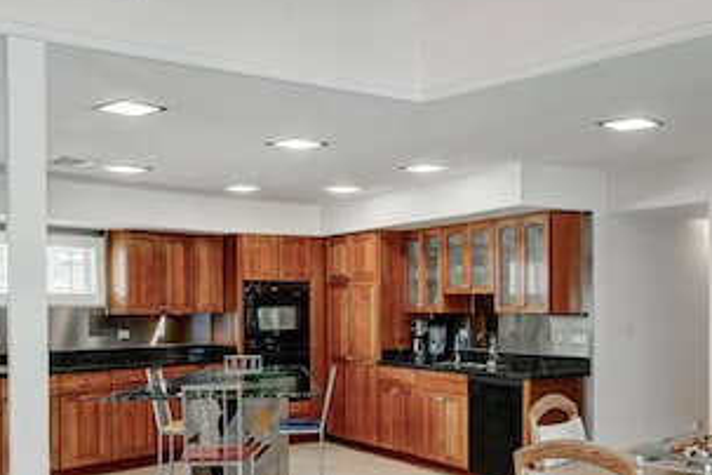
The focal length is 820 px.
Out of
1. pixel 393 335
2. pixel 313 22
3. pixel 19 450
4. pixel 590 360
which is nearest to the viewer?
pixel 19 450

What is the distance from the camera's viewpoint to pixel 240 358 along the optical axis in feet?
22.1

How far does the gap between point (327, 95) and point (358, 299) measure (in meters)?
3.93

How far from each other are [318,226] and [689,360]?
367 cm

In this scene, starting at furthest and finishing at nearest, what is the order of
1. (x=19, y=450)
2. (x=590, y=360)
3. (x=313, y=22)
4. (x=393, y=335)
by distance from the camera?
(x=393, y=335)
(x=590, y=360)
(x=313, y=22)
(x=19, y=450)

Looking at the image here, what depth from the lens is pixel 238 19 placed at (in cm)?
364

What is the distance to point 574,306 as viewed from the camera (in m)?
6.40

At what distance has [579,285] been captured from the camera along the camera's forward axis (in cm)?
645

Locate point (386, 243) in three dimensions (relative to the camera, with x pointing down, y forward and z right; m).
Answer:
(0.07, 7.53, 0.28)

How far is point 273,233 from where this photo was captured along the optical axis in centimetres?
786

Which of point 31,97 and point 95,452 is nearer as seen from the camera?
point 31,97

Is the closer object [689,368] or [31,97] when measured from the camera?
[31,97]

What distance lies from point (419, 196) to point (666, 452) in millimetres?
4181

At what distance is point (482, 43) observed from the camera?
387 cm

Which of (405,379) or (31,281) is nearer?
(31,281)

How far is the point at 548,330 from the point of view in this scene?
686 cm

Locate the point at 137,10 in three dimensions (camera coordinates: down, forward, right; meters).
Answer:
(-0.90, 3.40, -0.88)

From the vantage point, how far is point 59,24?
3.24 metres

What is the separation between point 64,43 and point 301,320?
195 inches

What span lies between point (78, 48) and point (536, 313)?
4378mm

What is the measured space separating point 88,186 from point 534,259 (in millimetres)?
3667

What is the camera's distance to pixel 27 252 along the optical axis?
308cm

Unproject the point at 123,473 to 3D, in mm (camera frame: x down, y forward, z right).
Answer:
(1987, 6718, -1949)
